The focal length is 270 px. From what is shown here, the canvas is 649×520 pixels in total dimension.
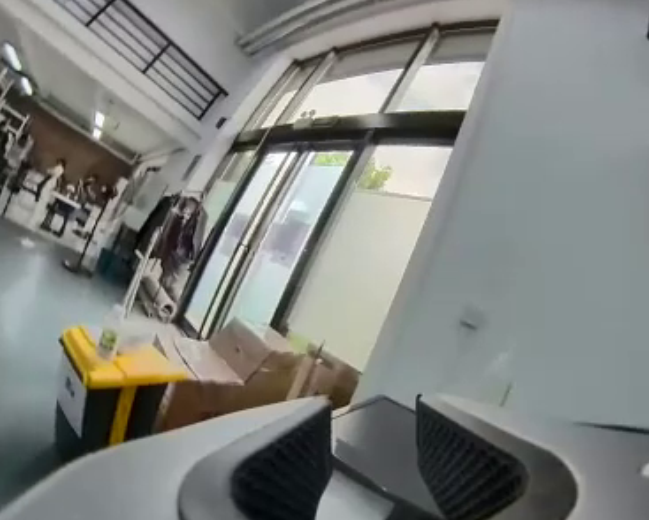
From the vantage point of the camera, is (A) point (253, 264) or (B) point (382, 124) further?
(A) point (253, 264)

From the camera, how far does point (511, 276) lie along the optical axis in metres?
0.957

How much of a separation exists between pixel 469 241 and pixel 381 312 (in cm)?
72.1

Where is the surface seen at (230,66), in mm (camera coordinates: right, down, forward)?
(-1832, -3531, 4353)

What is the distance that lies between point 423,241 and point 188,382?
126.0 cm

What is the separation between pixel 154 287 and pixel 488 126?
367.3 centimetres

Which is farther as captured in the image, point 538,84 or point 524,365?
point 538,84

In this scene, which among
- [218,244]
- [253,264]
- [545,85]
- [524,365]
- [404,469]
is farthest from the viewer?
[218,244]

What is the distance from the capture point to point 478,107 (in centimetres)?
133.4

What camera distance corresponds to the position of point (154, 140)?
4.983 metres

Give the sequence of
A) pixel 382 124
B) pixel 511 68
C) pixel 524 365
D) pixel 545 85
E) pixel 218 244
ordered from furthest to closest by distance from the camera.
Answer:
pixel 218 244
pixel 382 124
pixel 511 68
pixel 545 85
pixel 524 365

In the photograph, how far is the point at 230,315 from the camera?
7.962 ft

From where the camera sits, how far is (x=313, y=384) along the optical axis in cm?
153.8

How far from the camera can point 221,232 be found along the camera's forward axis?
3.059 meters

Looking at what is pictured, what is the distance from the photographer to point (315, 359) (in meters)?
1.528

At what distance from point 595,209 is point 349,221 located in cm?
157.6

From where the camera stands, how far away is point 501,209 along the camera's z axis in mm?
1076

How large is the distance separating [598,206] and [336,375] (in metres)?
1.726

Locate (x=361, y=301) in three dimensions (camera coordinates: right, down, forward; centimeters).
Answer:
(23.9, 27.3, 173.3)

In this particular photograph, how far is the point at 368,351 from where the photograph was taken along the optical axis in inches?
62.18

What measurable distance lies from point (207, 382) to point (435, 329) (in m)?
1.058

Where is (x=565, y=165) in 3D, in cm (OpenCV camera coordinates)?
(112.9, -47.6, 93.9)

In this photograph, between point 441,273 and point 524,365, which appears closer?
point 524,365
